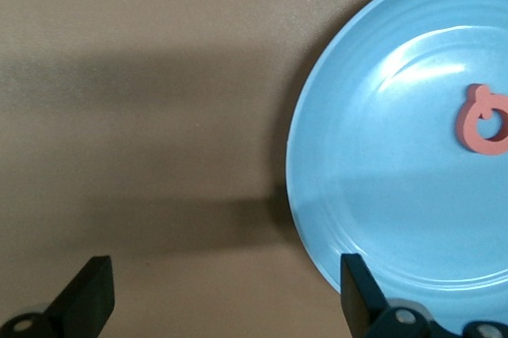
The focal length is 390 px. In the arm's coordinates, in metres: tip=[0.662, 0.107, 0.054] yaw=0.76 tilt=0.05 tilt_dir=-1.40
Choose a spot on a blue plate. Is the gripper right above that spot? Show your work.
Blue plate: at (457, 229)
Going straight down, the gripper lands at: (235, 208)
Gap right in the picture ≈ 0.126 m
Gap up in the picture ≈ -0.013 m
Picture right, in the arm's axes = (cos(yaw), sin(yaw)) = (cos(0.76), sin(0.76)) = (0.725, 0.689)
Picture up, in the arm's axes = (-sin(yaw), cos(yaw)) = (-0.689, 0.725)
Move = gap right × picture right + gap up × picture up = 0.126 × (0.725, 0.689) + (-0.013) × (-0.689, 0.725) = (0.100, 0.077) m
New position = tip + move = (0.662, 0.107) + (0.100, 0.077) = (0.762, 0.184) m
Length of the move = √(0.100² + 0.077²) = 0.126 m
Lined up (within 0.02 m)? 0.126 ≥ 0.02, so no
